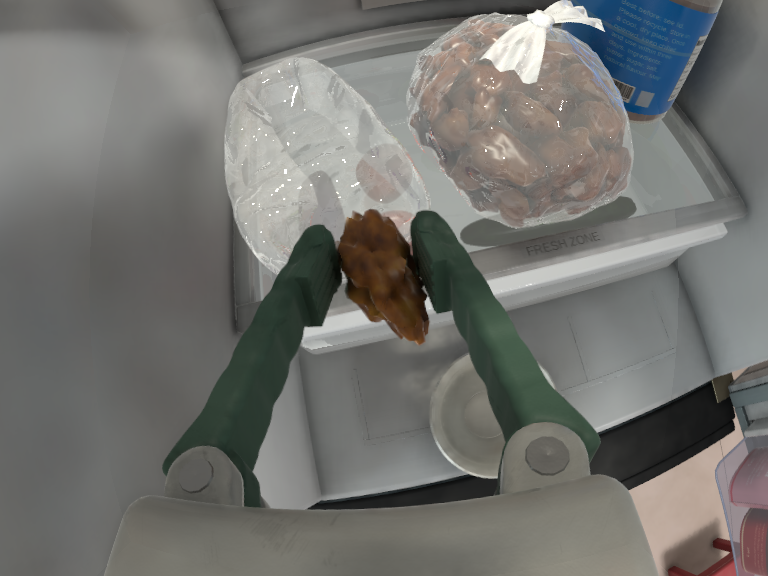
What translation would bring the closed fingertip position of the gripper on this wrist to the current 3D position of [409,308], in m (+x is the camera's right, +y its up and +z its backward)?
(0.015, -0.026, 0.020)

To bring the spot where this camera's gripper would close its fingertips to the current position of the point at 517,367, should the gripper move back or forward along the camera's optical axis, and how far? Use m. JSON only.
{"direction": "back", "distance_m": 0.086}

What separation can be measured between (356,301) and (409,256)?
3.3 cm

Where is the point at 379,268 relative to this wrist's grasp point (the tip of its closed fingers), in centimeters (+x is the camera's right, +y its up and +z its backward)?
(0.2, -1.0, 1.5)

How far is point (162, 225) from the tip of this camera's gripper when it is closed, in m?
0.120

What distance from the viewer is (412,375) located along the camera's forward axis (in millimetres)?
372

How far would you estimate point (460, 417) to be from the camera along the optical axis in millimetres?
342

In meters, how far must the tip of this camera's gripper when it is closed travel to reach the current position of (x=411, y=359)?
0.224

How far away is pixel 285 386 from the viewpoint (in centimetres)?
32.8

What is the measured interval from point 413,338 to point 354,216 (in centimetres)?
6.7

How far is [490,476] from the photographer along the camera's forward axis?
276 mm

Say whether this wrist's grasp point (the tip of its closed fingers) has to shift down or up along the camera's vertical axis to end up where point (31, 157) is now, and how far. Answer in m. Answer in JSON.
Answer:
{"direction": "up", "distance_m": 0.030}

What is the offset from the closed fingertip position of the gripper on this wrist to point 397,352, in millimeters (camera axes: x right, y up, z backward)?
(18, -84, -207)

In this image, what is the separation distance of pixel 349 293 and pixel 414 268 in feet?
0.105

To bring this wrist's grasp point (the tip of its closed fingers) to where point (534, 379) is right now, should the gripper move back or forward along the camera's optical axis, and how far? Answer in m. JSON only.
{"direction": "back", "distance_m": 0.090}

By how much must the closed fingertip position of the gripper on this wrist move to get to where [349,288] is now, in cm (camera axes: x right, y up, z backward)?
(-1.1, -1.8, 0.8)

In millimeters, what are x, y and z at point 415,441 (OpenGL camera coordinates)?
(31, -151, -347)

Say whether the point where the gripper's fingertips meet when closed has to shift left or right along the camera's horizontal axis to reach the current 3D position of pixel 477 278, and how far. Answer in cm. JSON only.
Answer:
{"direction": "right", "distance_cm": 3.6}

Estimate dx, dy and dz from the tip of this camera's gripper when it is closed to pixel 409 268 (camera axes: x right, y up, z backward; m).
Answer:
(0.016, -0.009, 0.005)

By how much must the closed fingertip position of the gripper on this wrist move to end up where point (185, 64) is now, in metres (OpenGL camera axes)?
(-0.149, 0.154, -0.049)
